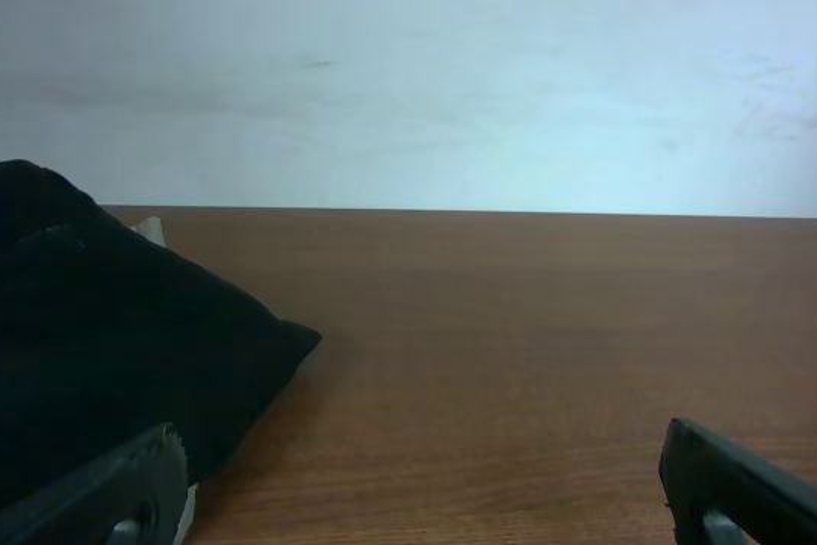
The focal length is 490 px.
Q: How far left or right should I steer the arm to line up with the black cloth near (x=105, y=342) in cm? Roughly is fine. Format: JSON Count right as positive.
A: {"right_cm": -18}
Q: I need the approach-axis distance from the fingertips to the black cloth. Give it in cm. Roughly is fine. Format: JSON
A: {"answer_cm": 16}
